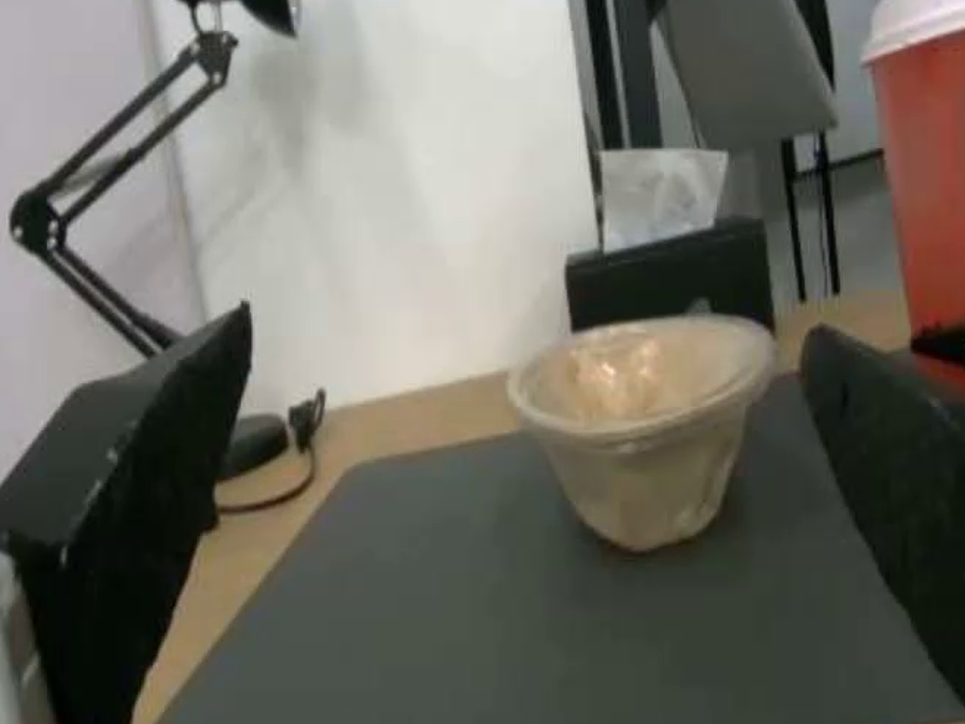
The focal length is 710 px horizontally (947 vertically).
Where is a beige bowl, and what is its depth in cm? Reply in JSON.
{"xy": [669, 423], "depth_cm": 32.2}
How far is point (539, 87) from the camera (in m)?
0.87
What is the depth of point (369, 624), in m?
0.38
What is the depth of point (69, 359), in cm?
99.7
